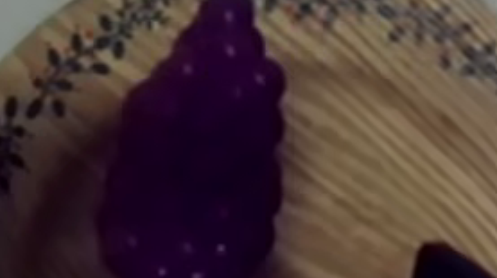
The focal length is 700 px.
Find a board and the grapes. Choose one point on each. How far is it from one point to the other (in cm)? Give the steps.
Board: at (422, 147), depth ≈ 28.0 cm
Grapes: at (196, 156), depth ≈ 29.0 cm
Difference across the image ≈ 9.5 cm
Depth difference = 29.0 − 28.0 = 1.0 cm
Distance = √(difference across the image² + depth difference²) = √(9.5² + 1.0²) = 9.6 cm
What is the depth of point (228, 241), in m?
0.287
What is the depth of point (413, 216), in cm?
27.8
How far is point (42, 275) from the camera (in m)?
0.307
